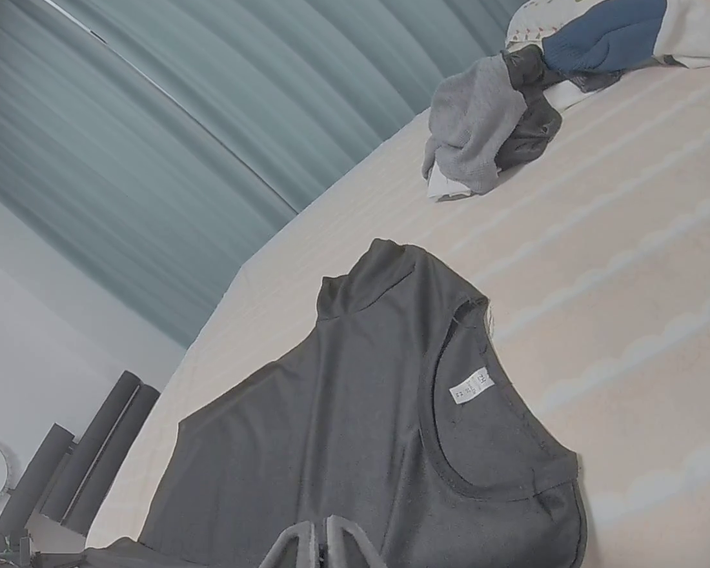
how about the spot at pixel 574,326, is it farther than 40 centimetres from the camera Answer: No
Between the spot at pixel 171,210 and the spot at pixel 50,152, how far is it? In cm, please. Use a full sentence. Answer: The estimated distance from the spot at pixel 171,210 to the spot at pixel 50,152 is 94.3 centimetres.
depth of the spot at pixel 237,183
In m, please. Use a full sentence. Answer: The spot at pixel 237,183 appears at a camera distance of 1.815 metres.
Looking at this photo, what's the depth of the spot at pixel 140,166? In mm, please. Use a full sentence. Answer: The spot at pixel 140,166 lies at roughly 1740 millimetres from the camera.
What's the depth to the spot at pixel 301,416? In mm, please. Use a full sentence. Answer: Measured from the camera, the spot at pixel 301,416 is 354 millimetres away.
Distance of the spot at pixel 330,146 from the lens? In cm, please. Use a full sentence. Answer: The z-distance from the camera to the spot at pixel 330,146 is 167.6 centimetres.
